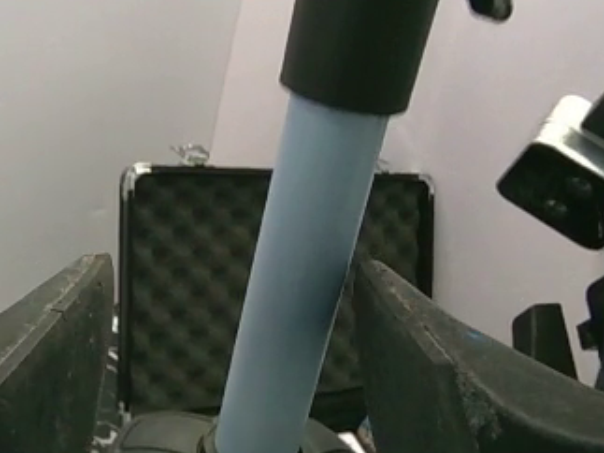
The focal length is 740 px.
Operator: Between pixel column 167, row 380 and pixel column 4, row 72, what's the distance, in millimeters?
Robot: about 283 millimeters
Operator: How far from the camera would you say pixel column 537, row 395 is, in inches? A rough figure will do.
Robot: about 3 inches
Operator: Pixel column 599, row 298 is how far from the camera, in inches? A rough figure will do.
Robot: about 9 inches
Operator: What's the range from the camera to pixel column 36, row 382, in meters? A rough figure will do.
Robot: about 0.09 meters
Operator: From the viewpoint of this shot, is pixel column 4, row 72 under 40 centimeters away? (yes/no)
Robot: no
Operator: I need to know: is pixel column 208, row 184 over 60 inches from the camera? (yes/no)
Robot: no
